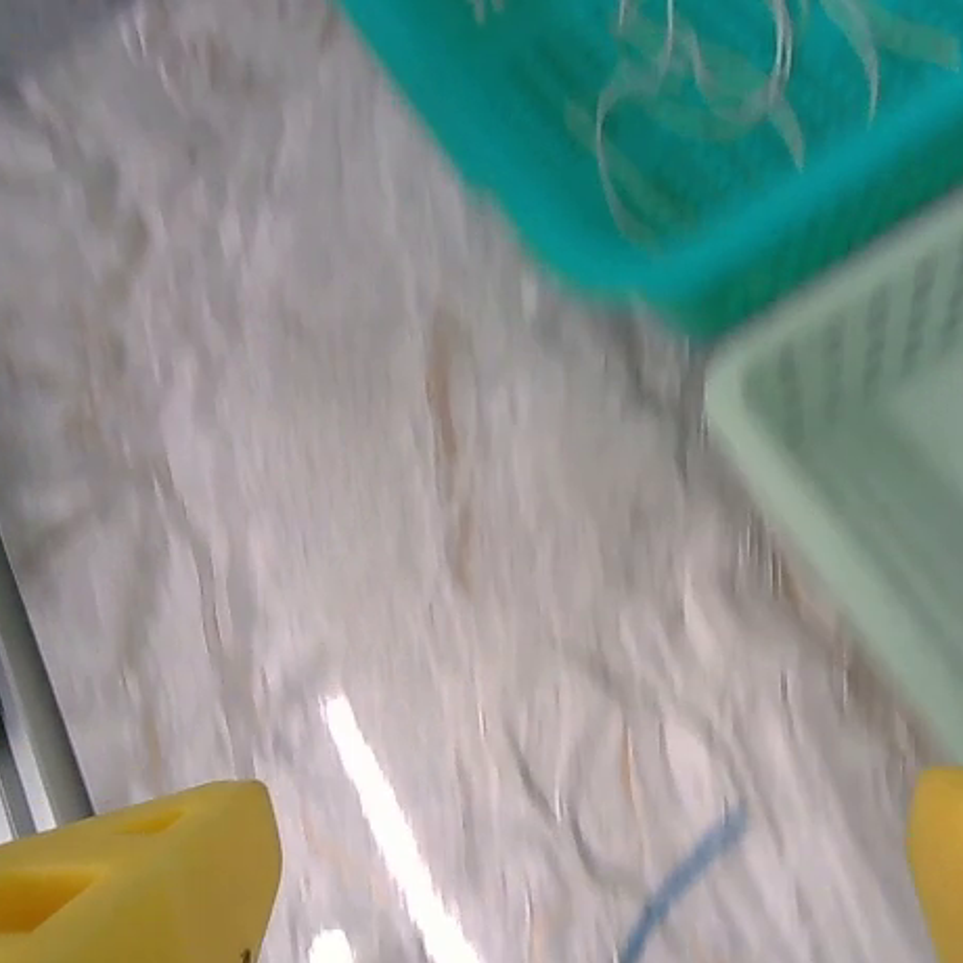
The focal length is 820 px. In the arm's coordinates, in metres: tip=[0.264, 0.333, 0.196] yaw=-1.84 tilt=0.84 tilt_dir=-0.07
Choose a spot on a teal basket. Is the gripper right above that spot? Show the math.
Teal basket: at (503, 88)
Spot straight below the gripper: (715, 820)
Error right in the picture ≈ -0.070 m
Error up in the picture ≈ 0.310 m
Picture right, in the arm's axes = (cos(yaw), sin(yaw)) = (cos(-1.84), sin(-1.84)) = (-0.266, -0.964)
Picture up, in the arm's axes = (-sin(yaw), cos(yaw)) = (0.964, -0.266)
Move = error right × picture right + error up × picture up = -0.070 × (-0.266, -0.964) + 0.310 × (0.964, -0.266) = (0.317, -0.015) m
Target = tip + move = (0.264, 0.333) + (0.317, -0.015) = (0.581, 0.318) m
Distance to move = √(0.317² + (-0.015)²) = 0.317 m
Lined up (within 0.02 m)? 0.317 ≥ 0.02, so no
